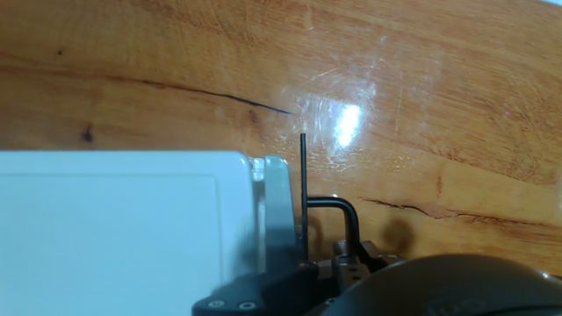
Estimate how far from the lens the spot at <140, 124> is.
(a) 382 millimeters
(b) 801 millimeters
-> (a) 382 millimeters
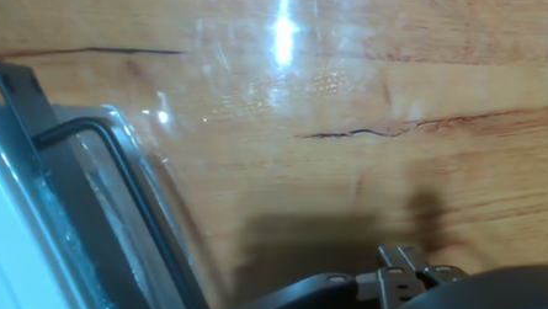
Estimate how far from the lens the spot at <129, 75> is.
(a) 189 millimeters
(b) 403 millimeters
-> (b) 403 millimeters
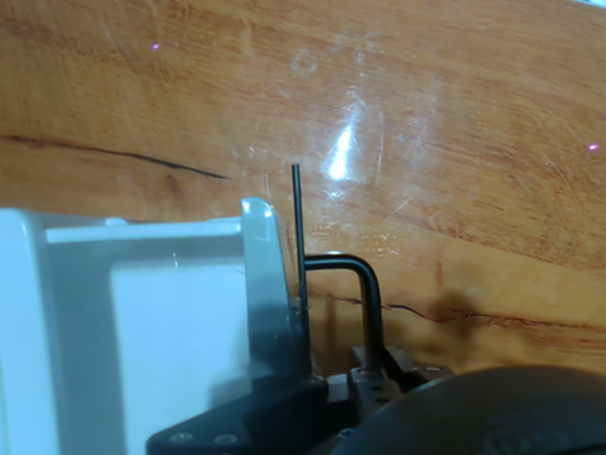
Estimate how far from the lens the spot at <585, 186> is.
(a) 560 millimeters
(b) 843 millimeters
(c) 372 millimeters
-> (c) 372 millimeters
